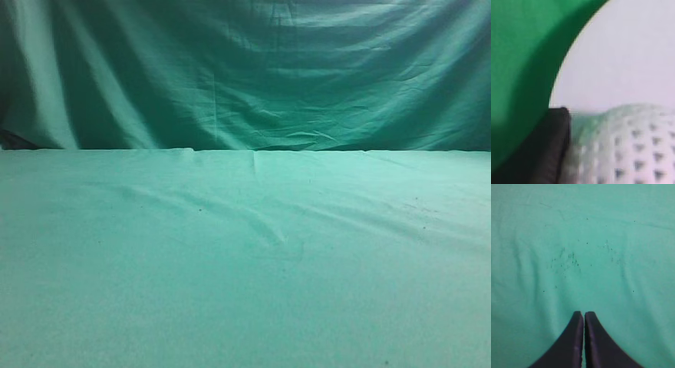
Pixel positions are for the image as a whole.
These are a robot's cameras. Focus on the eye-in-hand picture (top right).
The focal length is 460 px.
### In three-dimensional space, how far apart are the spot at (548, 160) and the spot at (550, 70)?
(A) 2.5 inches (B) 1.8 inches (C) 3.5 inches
C

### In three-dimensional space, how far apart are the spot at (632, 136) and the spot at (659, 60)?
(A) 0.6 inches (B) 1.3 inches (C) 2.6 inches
C

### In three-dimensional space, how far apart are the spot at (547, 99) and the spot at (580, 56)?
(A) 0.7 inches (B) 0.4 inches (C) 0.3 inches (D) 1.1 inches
D

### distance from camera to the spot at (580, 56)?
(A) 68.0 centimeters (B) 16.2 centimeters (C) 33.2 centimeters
B

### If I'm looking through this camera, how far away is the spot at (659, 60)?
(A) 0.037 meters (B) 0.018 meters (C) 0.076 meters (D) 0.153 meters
D

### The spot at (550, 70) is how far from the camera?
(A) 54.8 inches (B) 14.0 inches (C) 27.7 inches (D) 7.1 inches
D

